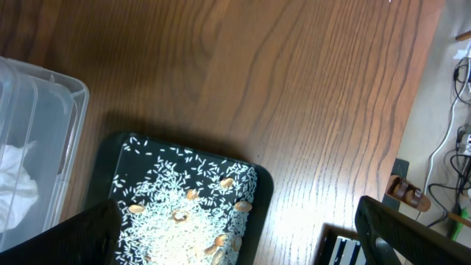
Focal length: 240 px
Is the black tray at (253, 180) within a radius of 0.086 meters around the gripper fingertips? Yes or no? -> no
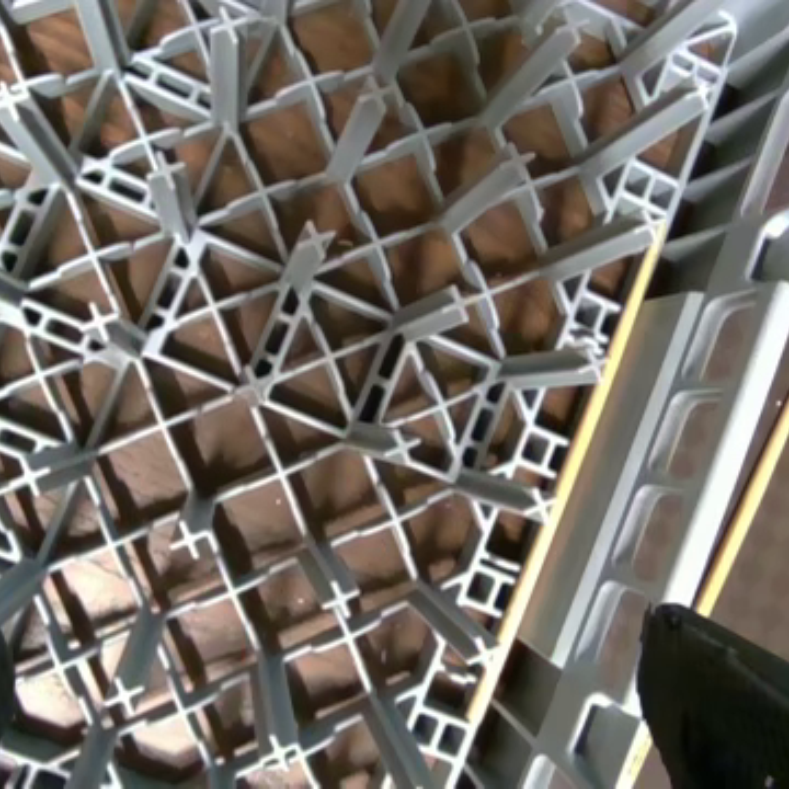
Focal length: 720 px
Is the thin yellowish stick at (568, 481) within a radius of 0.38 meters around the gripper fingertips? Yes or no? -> yes
